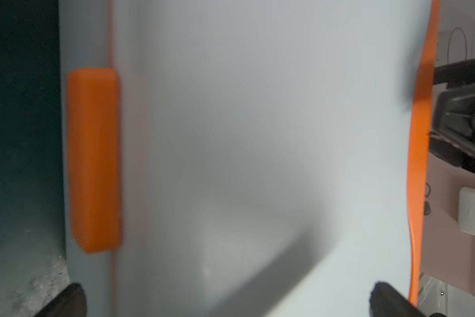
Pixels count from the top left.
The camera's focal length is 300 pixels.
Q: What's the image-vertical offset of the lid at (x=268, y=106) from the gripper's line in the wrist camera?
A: Up 5.5 cm
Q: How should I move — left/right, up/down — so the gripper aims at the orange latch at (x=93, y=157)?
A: Left 3.6 cm, up 4.7 cm
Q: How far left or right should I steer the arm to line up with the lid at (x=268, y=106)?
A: Right 1.2 cm
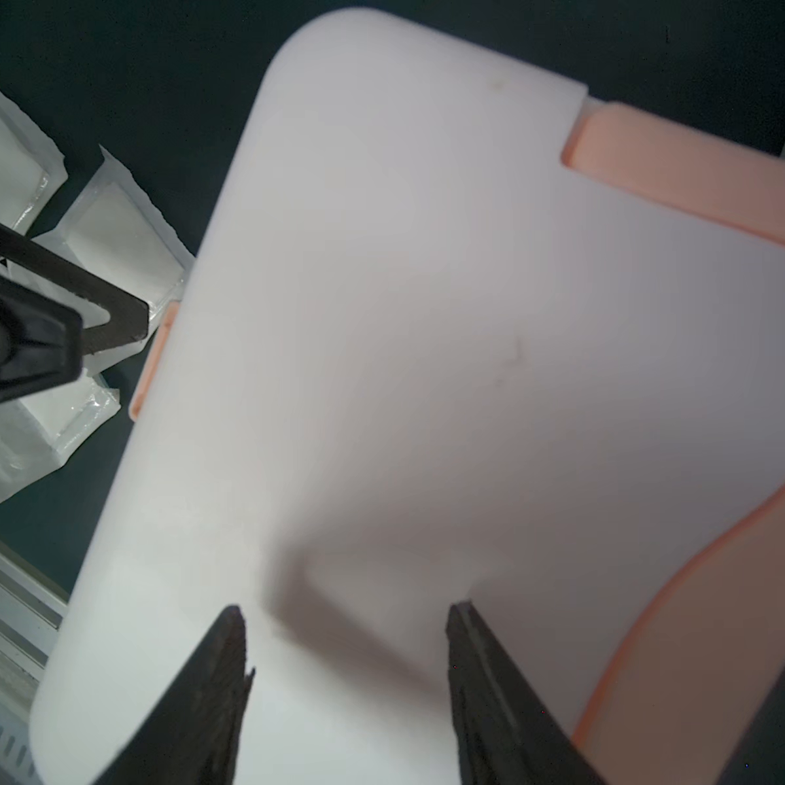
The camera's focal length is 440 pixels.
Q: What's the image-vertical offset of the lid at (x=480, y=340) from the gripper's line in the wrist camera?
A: Up 5.2 cm
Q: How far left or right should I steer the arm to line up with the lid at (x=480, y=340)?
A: Right 3.2 cm
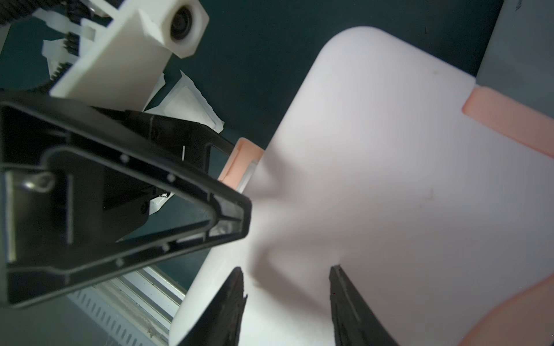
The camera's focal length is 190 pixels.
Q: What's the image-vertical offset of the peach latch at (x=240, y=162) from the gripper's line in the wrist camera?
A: Up 2.2 cm
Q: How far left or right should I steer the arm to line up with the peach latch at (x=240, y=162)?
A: Left 3.4 cm
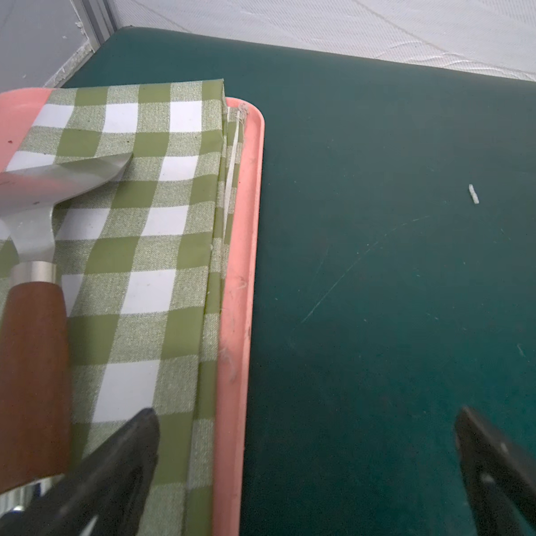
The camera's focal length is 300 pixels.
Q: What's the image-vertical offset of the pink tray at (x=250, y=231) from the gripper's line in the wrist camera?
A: Up 2.0 cm
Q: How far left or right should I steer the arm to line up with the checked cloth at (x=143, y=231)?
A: Left 9.6 cm
